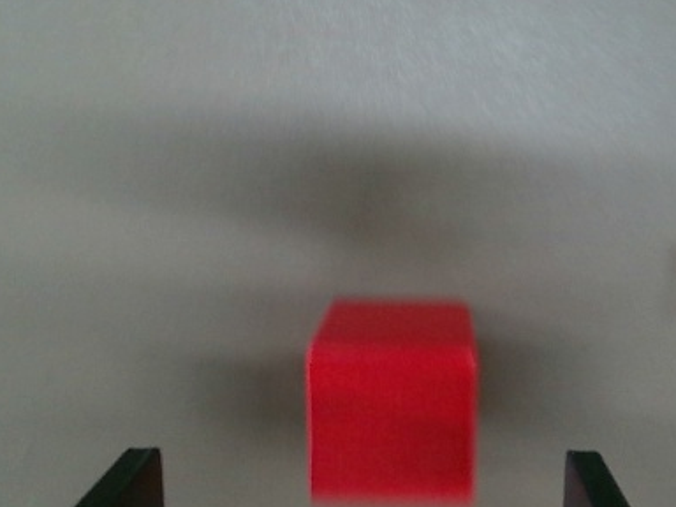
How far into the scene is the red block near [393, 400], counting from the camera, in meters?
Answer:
0.188 meters
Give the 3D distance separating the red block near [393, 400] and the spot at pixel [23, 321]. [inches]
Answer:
5.8 inches
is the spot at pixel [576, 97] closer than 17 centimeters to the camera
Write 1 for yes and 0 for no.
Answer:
0
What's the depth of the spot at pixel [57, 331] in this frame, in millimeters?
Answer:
258 millimeters
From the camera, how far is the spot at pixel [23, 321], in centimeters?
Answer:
25.9 centimeters
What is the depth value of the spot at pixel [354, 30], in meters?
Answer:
0.222 meters
